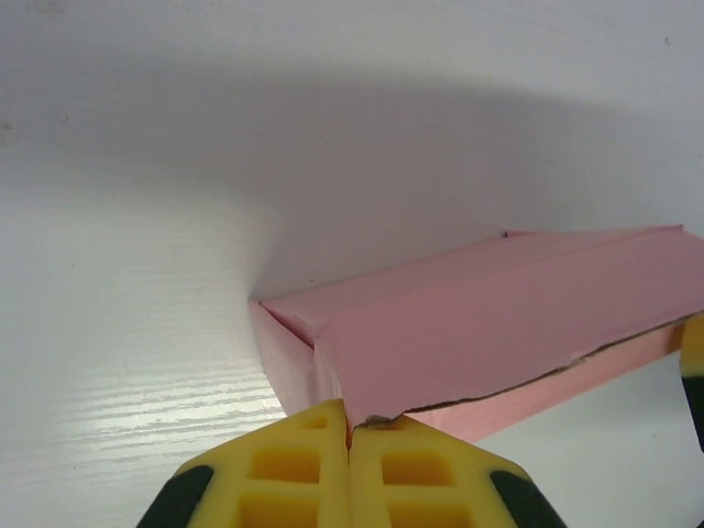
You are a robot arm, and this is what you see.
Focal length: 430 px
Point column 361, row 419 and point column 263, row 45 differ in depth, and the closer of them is point column 361, row 419.
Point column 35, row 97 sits 16.4 cm from the camera.
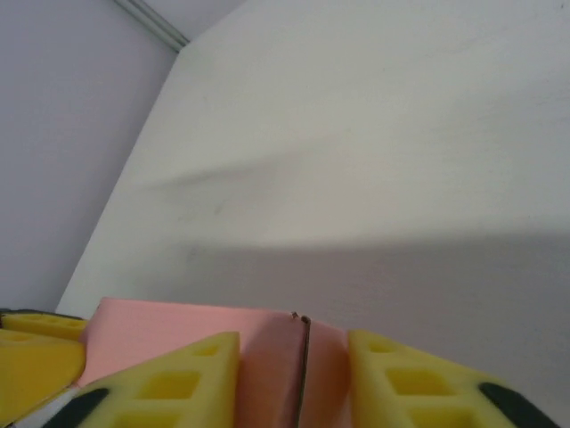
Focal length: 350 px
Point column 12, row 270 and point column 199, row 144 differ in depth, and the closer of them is point column 199, row 144.
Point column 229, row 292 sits 26.9 cm from the camera.
